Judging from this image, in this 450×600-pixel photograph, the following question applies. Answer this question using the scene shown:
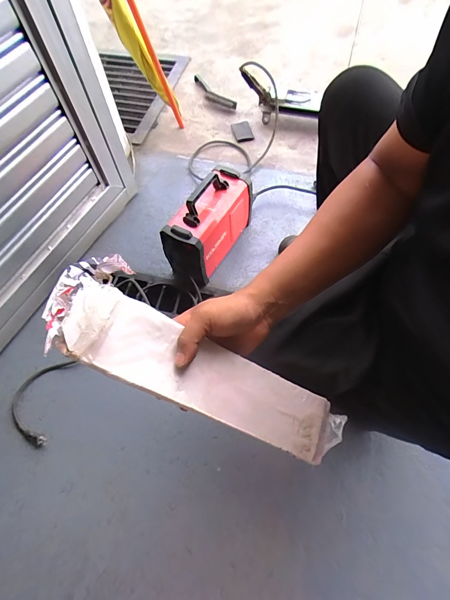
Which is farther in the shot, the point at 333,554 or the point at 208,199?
the point at 208,199

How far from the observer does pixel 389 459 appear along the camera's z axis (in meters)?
0.709

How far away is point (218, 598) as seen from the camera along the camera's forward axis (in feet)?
1.983

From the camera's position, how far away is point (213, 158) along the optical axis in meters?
1.158

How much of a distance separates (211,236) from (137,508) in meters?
0.636

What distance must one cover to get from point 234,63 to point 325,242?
1.492 metres

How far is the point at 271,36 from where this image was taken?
63.58 inches

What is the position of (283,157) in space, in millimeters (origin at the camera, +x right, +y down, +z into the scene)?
(212, -517, 1168)

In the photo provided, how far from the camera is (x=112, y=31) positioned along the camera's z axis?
1.746 meters

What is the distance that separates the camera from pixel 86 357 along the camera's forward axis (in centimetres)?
31.3

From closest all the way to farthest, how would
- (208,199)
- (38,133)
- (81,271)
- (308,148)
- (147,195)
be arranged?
(81,271) < (38,133) < (208,199) < (147,195) < (308,148)

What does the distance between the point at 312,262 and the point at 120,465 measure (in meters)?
0.628

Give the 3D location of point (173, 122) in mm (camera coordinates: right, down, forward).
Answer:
(-204, -706, 1278)

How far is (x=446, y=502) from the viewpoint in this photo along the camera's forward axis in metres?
0.671

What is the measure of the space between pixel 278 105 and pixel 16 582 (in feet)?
4.804

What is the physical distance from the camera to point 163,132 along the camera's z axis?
1234mm

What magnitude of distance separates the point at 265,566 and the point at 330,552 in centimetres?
13.4

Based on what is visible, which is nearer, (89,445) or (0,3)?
(0,3)

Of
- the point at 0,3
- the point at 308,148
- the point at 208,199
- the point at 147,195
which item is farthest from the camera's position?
the point at 308,148

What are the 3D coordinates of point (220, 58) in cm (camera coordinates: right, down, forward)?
(-2.2, -109.4, 145.8)

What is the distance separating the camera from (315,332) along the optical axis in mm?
462

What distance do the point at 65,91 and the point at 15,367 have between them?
2.129ft

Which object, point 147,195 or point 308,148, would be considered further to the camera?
point 308,148
